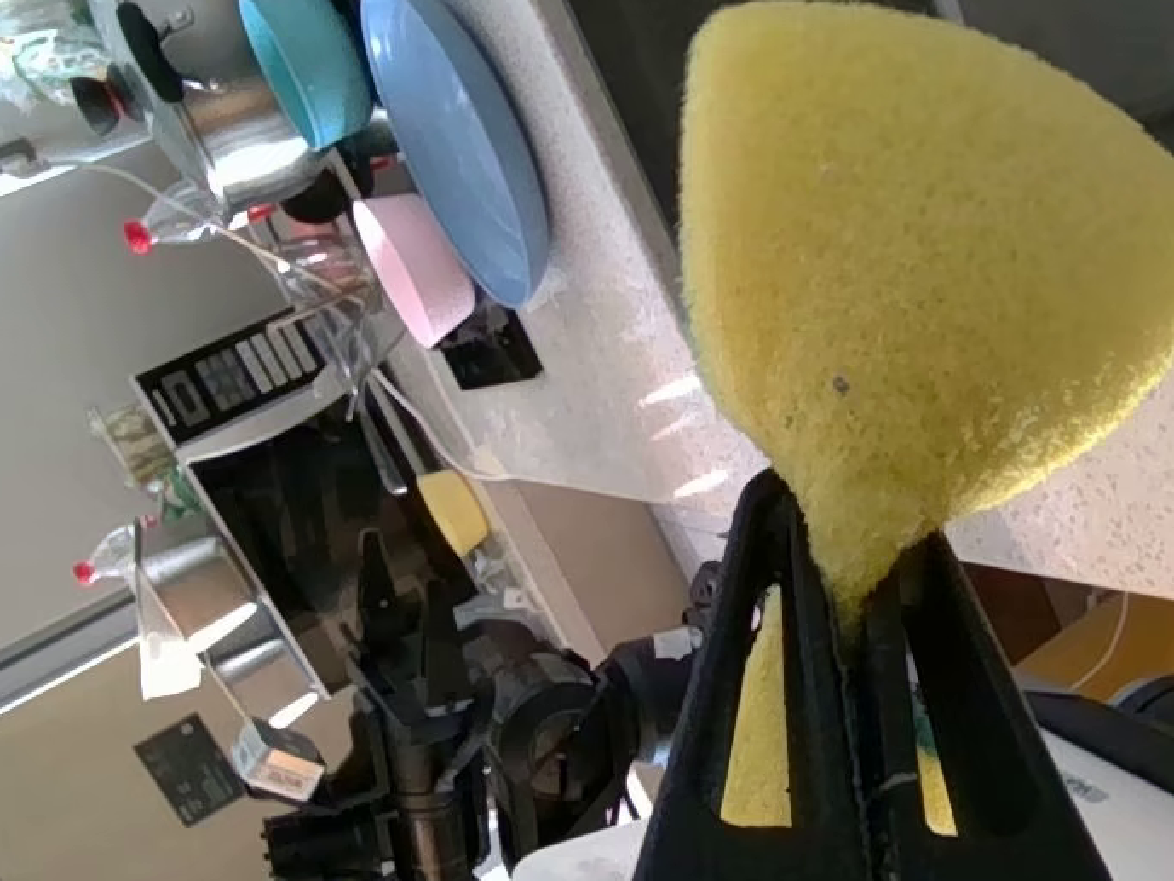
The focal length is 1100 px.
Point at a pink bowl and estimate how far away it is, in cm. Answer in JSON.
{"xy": [425, 280], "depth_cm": 84.5}
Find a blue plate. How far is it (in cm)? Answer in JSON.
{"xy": [462, 143], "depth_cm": 62.7}
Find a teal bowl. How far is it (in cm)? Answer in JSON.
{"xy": [304, 45], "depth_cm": 79.1}
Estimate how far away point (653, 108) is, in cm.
55.4
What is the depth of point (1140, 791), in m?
0.439
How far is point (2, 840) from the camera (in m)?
2.897
